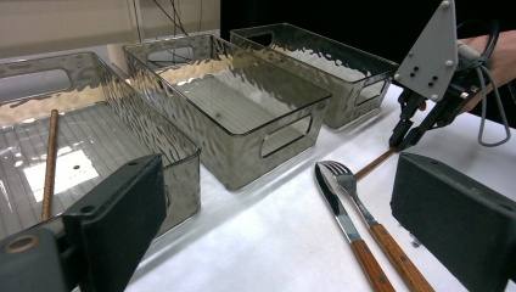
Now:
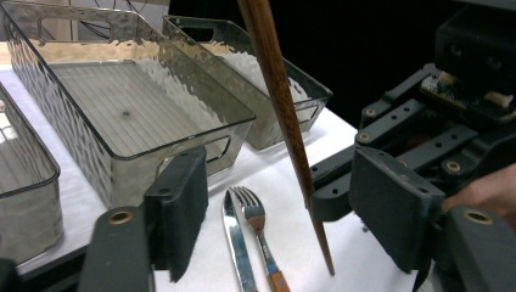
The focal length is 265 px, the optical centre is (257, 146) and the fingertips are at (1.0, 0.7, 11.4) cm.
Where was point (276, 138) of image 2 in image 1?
[350, 116]
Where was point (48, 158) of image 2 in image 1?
[188, 140]
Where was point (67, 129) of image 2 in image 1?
[184, 128]
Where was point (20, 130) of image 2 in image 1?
[161, 126]
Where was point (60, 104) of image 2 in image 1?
[178, 109]
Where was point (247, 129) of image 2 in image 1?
[325, 106]
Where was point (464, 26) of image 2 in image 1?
out of view
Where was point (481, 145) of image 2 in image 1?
out of view
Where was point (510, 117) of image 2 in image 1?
out of view
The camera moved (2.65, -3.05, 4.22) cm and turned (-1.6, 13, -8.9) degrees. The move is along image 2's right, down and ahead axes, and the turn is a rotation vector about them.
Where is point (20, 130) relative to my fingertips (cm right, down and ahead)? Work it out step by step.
Same point in image 1: (161, 126)
Lens distortion: small
Corrected for the turn = (161, 126) rotated by (1.6, -13, 8.9) degrees = (91, 94)
Disparity in x = 91 - 20 = 71 px
Pixels from centre = 91 - 257 = -166 px
Depth = (focal length * move right - pixels from centre * move ahead) / disparity = (265 * 2.65 - (-166) * 4.22) / 71 = (702.25 - (-700.52)) / 71 = 1402.77 / 71 = 19.8 cm
Right of the camera ≈ -18.0 cm
Down from the camera ≈ -1.2 cm
Offset = (right, down, depth) - fingertips = (-18.0, -1.2, 19.8) - (1.0, 0.7, 11.4) = (-19.0, -1.9, 8.4) cm
Is that point where the fingertips would close? no
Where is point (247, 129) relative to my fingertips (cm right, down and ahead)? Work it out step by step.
Same point in image 1: (325, 106)
Lens distortion: small
Corrected for the turn = (325, 106) rotated by (1.6, -13, 8.9) degrees = (270, 106)
Disparity in x = 270 - 247 = 23 px
Pixels from centre = 270 - 257 = 13 px
Depth = (focal length * move right - pixels from centre * move ahead) / disparity = (265 * 2.65 - 13 * 4.22) / 23 = (702.25 - 54.86) / 23 = 647.39 / 23 = 28.1 cm
Right of the camera = (x - centre x) * depth / focal length = (247 - 257) * 28.1 / 265 = -1.1 cm
Down from the camera = (y - centre y) * depth / focal length = (129 - 146) * 28.1 / 265 = -1.8 cm
Offset = (right, down, depth) - fingertips = (-1.1, -1.8, 28.1) - (1.0, 0.7, 11.4) = (-2.1, -2.5, 16.7) cm
Is that point where the fingertips would close? no
